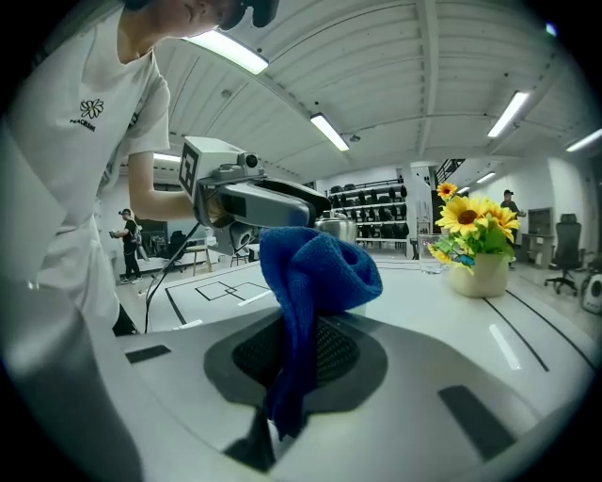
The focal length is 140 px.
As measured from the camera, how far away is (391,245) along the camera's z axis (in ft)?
12.327

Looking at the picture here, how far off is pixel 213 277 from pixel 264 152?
357.2 centimetres

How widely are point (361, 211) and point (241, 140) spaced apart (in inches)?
124.03

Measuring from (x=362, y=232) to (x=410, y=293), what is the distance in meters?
3.373

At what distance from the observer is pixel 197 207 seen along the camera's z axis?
14.2 cm

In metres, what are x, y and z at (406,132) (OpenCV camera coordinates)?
(2.140, -2.172, 2.106)

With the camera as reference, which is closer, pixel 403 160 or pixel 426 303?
pixel 426 303

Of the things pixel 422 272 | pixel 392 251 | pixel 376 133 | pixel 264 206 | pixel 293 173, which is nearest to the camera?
pixel 264 206

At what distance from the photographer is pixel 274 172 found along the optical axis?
3995 millimetres

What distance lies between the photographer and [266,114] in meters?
1.855

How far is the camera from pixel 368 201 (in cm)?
315.4

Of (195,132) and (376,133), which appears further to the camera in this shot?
(376,133)

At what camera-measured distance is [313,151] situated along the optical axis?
10.319 feet

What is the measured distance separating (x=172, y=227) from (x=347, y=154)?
5.442 meters

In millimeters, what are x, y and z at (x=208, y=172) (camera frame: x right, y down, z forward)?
(-105, -73, 134)

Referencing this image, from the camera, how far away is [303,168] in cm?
410.2

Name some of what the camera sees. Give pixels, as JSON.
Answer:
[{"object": "cloth", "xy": [315, 273]}]

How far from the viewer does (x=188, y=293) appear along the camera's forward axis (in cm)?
25.8
